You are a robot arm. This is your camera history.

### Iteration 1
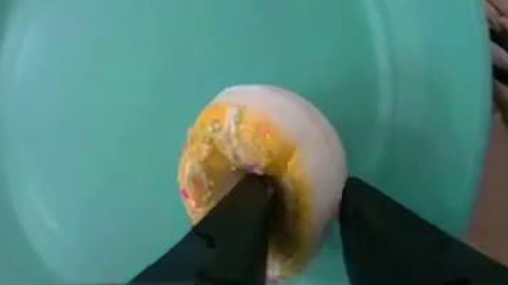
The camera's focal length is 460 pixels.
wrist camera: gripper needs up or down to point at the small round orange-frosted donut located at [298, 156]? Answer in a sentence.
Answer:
Nudge it up.

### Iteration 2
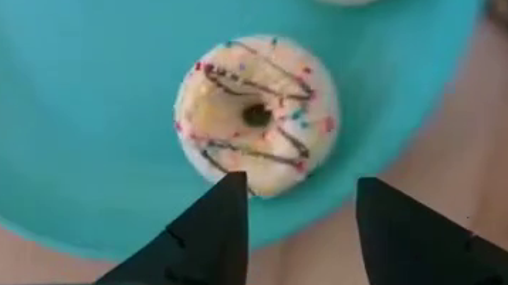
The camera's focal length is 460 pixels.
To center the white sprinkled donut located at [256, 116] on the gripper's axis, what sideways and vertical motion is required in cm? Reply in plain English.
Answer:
1.3 centimeters to the left and 0.8 centimeters up to line up with the white sprinkled donut located at [256, 116].
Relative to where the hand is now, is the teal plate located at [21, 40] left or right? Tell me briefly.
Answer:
Confirmed: left.

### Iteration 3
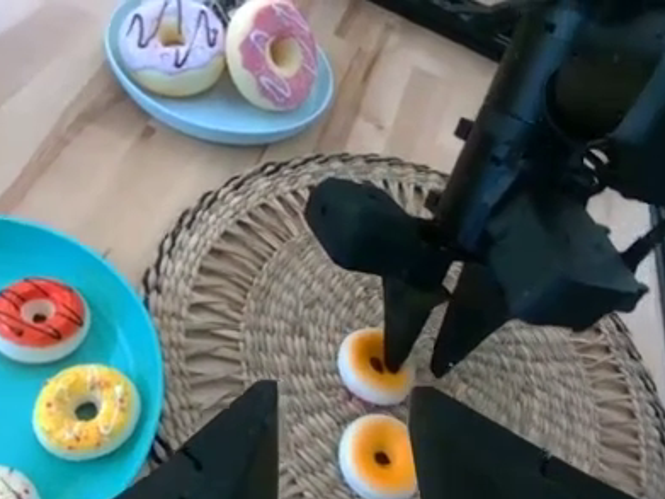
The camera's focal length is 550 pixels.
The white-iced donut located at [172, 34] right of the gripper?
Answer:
no
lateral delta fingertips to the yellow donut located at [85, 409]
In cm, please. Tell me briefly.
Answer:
11.9 centimeters to the left.
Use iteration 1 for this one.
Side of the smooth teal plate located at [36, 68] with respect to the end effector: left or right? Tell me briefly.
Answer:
Going by the photo, left.

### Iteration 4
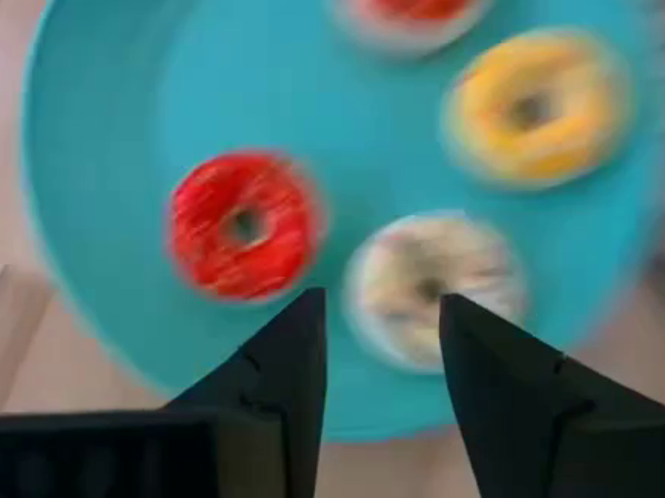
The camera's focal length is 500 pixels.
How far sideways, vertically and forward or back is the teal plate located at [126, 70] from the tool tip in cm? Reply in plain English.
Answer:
About 8.4 centimeters to the left, 4.8 centimeters up and 7.8 centimeters forward.

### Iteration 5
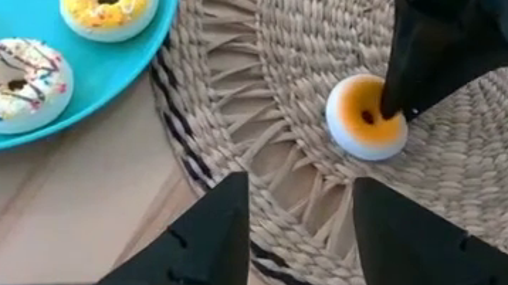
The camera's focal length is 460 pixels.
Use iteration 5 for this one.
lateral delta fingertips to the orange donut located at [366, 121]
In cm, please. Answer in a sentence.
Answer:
It's 4.2 centimeters to the right.

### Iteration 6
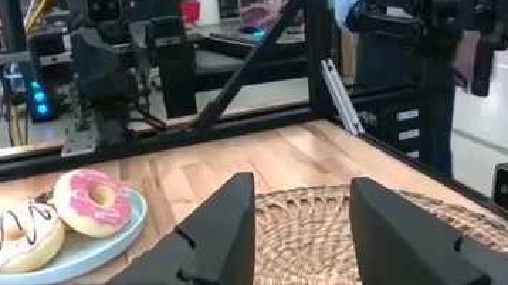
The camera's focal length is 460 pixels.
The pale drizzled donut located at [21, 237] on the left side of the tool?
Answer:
yes
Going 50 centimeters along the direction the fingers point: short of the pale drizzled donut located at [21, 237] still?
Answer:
no
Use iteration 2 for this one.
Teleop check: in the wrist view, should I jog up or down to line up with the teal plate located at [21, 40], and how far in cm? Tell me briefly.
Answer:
Estimate: 2.5 centimeters up.
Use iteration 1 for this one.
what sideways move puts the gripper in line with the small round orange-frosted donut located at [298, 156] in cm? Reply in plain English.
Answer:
For the small round orange-frosted donut located at [298, 156]: 0.3 centimeters to the left.
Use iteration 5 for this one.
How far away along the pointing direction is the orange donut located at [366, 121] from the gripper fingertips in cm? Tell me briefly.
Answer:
About 12.8 centimeters.
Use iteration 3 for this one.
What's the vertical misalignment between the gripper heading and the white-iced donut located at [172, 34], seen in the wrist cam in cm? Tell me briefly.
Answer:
Roughly 11.0 centimeters up.
